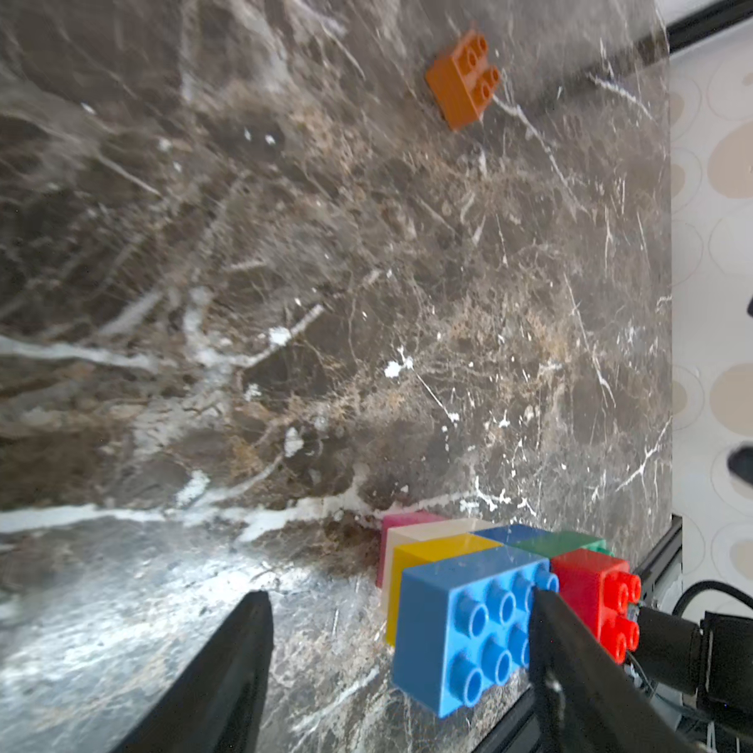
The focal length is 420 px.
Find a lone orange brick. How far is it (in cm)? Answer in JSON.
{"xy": [465, 80], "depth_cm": 22.3}
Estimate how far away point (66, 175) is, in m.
0.117
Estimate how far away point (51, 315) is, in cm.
11.4
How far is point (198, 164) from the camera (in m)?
0.142
